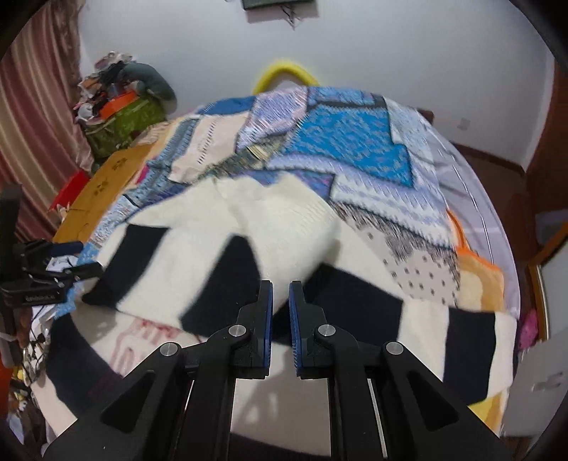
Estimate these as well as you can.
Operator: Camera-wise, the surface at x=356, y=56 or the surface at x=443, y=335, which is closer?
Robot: surface at x=443, y=335
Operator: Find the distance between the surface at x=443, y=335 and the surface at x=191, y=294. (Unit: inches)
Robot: 12.3
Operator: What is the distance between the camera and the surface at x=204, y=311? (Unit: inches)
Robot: 7.8
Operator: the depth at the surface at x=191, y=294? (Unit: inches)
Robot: 8.3
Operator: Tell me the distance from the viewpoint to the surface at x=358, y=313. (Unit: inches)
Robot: 7.7
